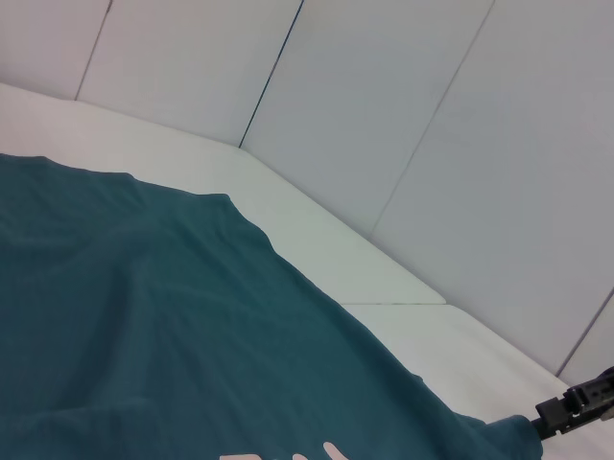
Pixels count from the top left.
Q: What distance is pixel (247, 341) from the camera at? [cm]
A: It's 50.1 centimeters away.
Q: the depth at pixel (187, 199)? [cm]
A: I'd estimate 76.9 centimeters.
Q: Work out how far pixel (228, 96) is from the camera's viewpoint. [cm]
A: 119.5 centimeters, roughly.
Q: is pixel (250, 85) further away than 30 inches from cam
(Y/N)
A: Y.
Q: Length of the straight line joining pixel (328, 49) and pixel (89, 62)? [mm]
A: Around 444 millimeters.
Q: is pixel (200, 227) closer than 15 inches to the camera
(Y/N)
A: N.
